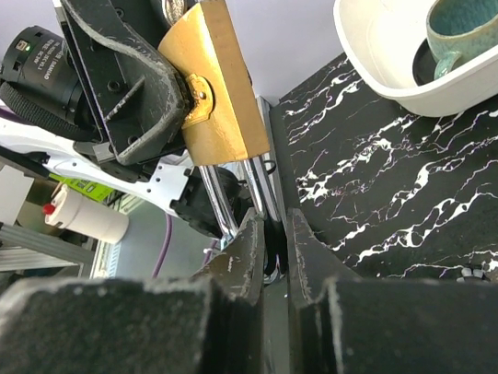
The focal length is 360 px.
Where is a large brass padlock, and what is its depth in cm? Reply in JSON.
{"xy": [200, 45], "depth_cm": 11.1}
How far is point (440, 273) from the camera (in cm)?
37.2
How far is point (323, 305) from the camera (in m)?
0.044
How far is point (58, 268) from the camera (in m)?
2.322
